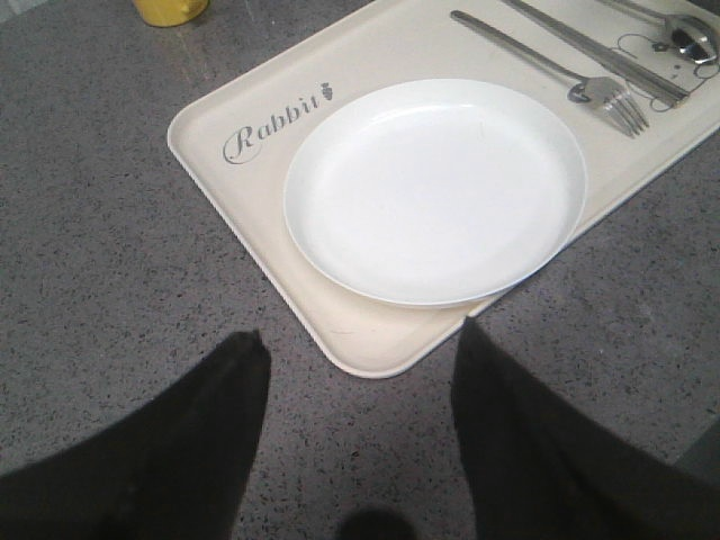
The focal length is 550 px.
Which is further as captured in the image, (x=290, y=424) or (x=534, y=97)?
(x=534, y=97)

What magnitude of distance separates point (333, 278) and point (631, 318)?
0.543ft

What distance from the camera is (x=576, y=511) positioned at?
69 millimetres

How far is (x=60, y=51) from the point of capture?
511 mm

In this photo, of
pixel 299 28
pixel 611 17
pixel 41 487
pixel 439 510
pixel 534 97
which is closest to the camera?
pixel 41 487

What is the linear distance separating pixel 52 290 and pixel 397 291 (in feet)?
0.743

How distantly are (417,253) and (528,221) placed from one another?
0.070 meters

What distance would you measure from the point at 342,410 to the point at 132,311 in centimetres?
15.0

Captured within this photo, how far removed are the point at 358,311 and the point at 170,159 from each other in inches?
7.80

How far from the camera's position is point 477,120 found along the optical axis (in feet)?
1.268

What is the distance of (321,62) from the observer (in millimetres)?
453

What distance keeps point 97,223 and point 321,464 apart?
0.234m

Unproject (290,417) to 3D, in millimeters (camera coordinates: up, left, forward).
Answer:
(-93, 38, 298)

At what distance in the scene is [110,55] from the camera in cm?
49.8

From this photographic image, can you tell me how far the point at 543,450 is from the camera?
0.259ft

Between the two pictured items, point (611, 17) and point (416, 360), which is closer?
point (416, 360)

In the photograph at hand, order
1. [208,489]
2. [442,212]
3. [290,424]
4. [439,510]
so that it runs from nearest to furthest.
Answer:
[208,489]
[439,510]
[290,424]
[442,212]

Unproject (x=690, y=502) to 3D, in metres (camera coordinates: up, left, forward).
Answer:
(-0.030, -0.038, 0.064)

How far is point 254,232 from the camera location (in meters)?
0.366

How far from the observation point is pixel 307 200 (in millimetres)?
363

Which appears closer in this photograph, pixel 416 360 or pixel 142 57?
pixel 416 360

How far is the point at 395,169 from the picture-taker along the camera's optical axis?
37.5cm

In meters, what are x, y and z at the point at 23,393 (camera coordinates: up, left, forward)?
(-0.086, 0.197, 0.325)
